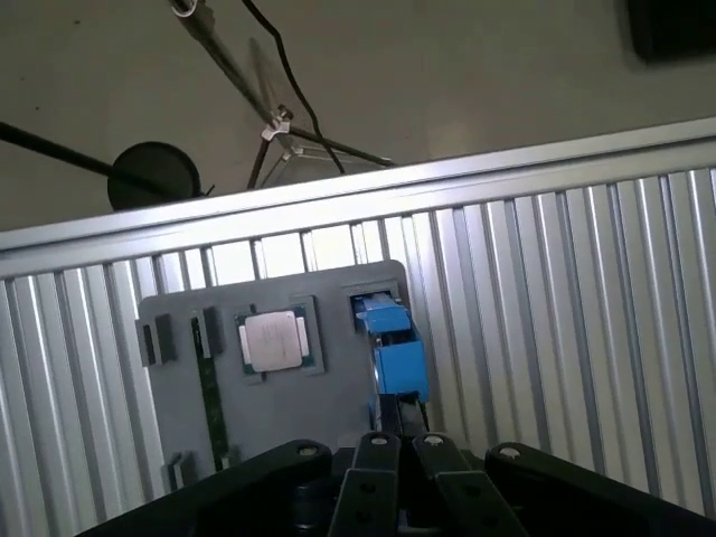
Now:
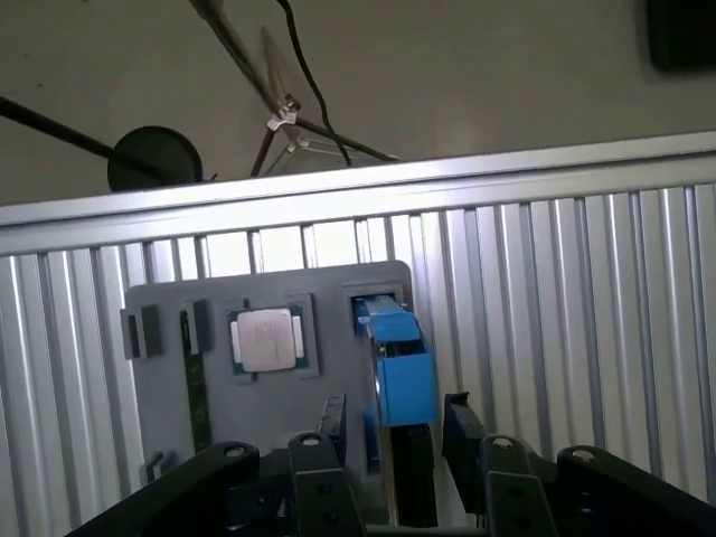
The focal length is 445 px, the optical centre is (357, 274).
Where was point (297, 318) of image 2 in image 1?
[300, 319]
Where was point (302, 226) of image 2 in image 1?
[301, 232]
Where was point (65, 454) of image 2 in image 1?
[89, 460]
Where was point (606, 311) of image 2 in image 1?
[592, 297]
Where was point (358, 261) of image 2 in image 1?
[355, 262]
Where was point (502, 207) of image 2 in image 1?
[488, 204]
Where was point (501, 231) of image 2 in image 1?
[489, 226]
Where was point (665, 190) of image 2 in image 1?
[640, 180]
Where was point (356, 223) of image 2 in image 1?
[351, 226]
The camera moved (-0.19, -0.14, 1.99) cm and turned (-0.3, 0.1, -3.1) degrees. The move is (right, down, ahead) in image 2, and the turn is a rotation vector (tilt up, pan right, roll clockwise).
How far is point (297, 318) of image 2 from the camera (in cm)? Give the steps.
Match in image 1: (300, 319)
Lens distortion: small
With the camera's turn undone = (300, 319) rotated by (0.3, -0.1, 3.1) degrees = (297, 313)
Shift in y = 313 - 318 = -5 px, too small to triangulate
Estimated depth ~ 30.5 cm
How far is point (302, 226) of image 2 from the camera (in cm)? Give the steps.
Match in image 1: (301, 232)
Lens distortion: small
With the camera's turn undone = (301, 232) rotated by (0.3, -0.1, 3.1) degrees = (303, 227)
Shift in x = 303 - 302 = 1 px, too small to triangulate
Estimated depth ~ 32.4 cm
